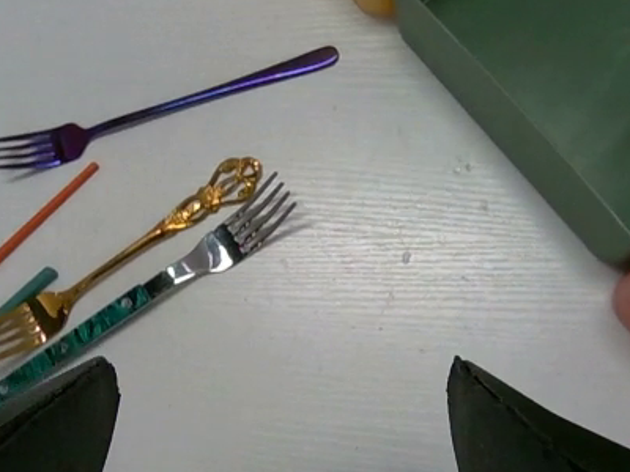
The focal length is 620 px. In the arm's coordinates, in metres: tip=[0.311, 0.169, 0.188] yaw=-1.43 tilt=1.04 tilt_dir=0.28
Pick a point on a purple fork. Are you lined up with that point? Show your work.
Purple fork: pixel (46, 148)
Spot straight below the gripper: (373, 384)
Offset right in the image ≈ -0.194 m
Offset up in the image ≈ 0.141 m
Image right, in the arm's axes = (cos(yaw), sin(yaw)) = (cos(-1.43), sin(-1.43)) = (0.140, -0.990)
Image up, in the arm's axes = (-sin(yaw), cos(yaw)) = (0.990, 0.140)
Move = offset right × image right + offset up × image up = -0.194 × (0.140, -0.990) + 0.141 × (0.990, 0.140) = (0.112, 0.212) m
Target = tip + move = (0.311, 0.169) + (0.112, 0.212) = (0.423, 0.381) m
Length of the move = √(0.112² + 0.212²) = 0.240 m
Lined up (within 0.02 m)? 0.240 ≥ 0.02, so no
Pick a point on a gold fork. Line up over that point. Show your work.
Gold fork: pixel (21, 329)
Spot straight below the gripper: (373, 384)
Offset right in the image ≈ -0.206 m
Offset up in the image ≈ 0.031 m
Image right, in the arm's axes = (cos(yaw), sin(yaw)) = (cos(-1.43), sin(-1.43)) = (0.140, -0.990)
Image up, in the arm's axes = (-sin(yaw), cos(yaw)) = (0.990, 0.140)
Move = offset right × image right + offset up × image up = -0.206 × (0.140, -0.990) + 0.031 × (0.990, 0.140) = (0.002, 0.208) m
Target = tip + move = (0.311, 0.169) + (0.002, 0.208) = (0.313, 0.377) m
Length of the move = √(0.002² + 0.208²) = 0.208 m
Lined up before moving (within 0.02 m)? 0.208 ≥ 0.02, so no
